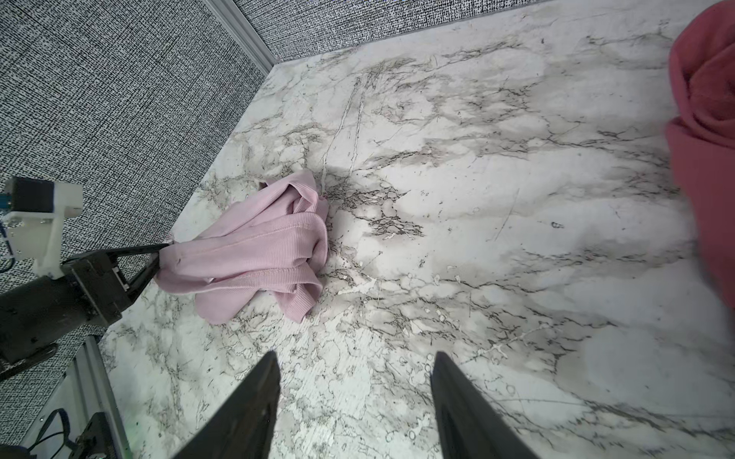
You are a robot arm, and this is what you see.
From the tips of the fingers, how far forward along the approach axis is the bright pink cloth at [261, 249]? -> ~7.2 inches
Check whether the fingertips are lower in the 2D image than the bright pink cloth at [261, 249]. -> Yes
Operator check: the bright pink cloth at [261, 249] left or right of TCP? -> Left
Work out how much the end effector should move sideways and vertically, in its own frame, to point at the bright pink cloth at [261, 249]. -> Left by 4.1 inches / down by 2.7 inches
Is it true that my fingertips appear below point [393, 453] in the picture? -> No
